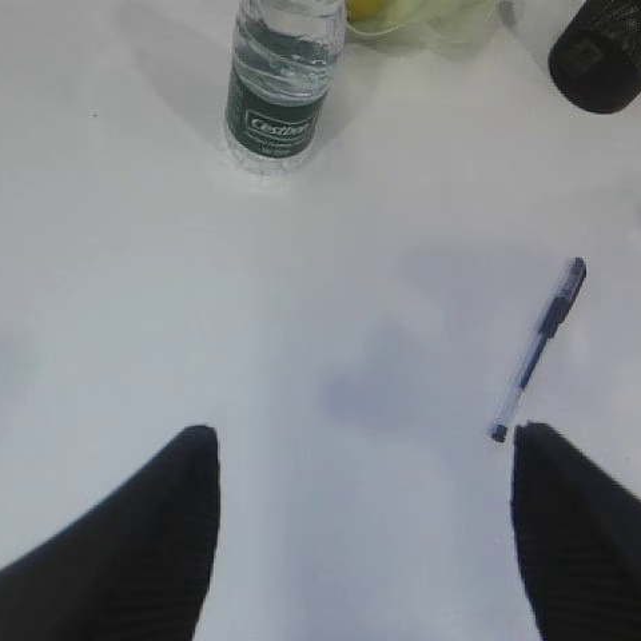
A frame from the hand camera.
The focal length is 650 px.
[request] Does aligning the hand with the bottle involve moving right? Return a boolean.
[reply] False
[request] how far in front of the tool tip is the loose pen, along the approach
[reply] 29.9 cm.
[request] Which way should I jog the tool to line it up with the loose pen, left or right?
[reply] Right.
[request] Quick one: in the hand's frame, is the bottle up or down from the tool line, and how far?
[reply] Up by 5.5 cm.
